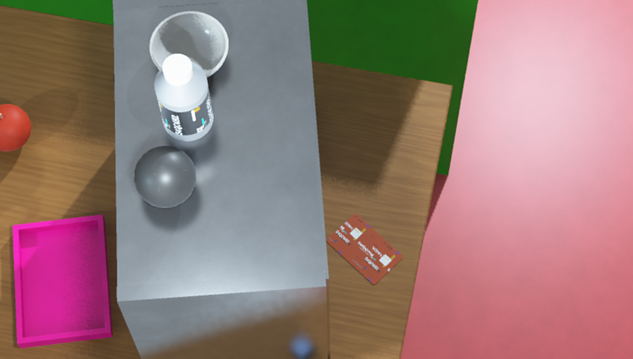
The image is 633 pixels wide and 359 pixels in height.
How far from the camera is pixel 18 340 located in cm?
173.8

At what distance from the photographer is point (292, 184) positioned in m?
1.530

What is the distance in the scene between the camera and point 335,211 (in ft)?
5.982

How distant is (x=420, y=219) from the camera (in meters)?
1.817

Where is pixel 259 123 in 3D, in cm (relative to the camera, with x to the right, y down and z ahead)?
(-6.3, -6.2, 156.1)

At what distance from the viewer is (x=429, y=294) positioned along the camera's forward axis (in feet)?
8.887

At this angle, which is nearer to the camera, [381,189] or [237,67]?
[237,67]

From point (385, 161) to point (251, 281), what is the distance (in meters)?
0.421

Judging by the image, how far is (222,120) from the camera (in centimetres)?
156.2

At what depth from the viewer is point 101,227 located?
5.900 ft

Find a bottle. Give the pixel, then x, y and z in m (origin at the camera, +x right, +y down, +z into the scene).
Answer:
(184,99), at (-0.138, -0.083, 1.473)

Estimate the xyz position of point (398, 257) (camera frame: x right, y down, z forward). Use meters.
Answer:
(0.104, 0.099, 1.795)

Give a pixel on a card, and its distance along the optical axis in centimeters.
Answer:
(364, 248), 180.1 centimeters

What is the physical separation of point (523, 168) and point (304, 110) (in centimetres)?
132.0

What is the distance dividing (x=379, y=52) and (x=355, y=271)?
2.367ft

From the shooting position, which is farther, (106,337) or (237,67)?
(106,337)

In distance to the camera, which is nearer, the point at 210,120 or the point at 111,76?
the point at 210,120

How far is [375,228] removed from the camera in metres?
1.813

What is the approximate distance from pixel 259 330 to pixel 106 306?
9.91 inches
